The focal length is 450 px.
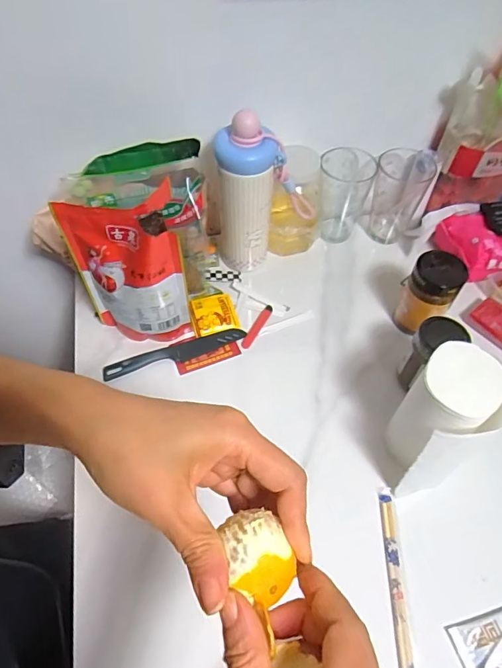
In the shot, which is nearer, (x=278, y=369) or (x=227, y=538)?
(x=227, y=538)

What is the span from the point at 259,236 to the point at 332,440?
0.992 feet

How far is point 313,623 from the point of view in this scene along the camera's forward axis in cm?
21.4

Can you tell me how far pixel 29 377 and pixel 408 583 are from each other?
0.44m

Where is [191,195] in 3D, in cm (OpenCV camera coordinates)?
(-7.9, -18.5, 60.4)

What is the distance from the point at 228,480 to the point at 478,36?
0.64 m

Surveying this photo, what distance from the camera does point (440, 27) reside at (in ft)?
1.89

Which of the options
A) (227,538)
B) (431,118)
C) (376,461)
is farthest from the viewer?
(431,118)

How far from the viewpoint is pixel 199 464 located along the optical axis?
0.22 metres

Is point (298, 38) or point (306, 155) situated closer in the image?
point (298, 38)

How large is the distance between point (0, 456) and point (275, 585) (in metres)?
0.18

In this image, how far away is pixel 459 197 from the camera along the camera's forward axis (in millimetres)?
712

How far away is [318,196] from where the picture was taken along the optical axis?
69.9 cm

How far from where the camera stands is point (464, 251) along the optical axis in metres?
0.67

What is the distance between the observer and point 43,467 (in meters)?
0.74

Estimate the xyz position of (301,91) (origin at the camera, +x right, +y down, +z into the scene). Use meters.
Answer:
(0.071, -0.338, 0.631)

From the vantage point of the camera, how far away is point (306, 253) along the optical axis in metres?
0.74

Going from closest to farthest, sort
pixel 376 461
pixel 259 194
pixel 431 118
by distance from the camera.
1. pixel 376 461
2. pixel 259 194
3. pixel 431 118

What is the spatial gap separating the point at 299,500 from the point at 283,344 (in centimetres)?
42.1

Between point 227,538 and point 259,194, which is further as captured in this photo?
point 259,194

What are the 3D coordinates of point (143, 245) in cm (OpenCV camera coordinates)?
(-11.6, -9.6, 49.0)

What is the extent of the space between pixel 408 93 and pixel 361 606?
0.65 meters

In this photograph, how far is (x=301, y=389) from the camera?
0.60m
